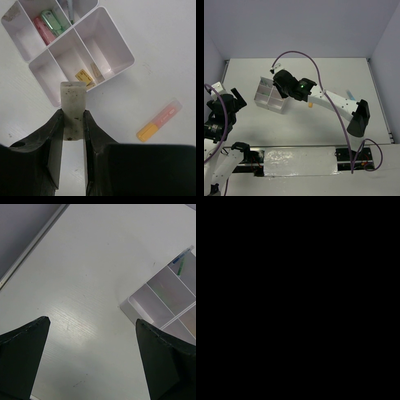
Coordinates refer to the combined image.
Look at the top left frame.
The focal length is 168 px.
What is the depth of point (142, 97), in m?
0.369
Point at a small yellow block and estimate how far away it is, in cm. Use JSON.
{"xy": [84, 76], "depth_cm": 35.0}
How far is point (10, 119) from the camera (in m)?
0.365
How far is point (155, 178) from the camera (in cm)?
2.9
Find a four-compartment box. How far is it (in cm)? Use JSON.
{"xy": [124, 56], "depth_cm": 26.0}
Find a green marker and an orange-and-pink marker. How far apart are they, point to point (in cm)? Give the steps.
Green marker: pixel (51, 21), depth ≈ 34.2 cm
Orange-and-pink marker: pixel (159, 120), depth ≈ 36.6 cm
Offset across the image ≈ 31.2 cm
Depth offset = 36.6 − 34.2 = 2.4 cm
Straight-line distance = √(offset across the image² + depth offset²) = √(31.2² + 2.4²) = 31.3 cm
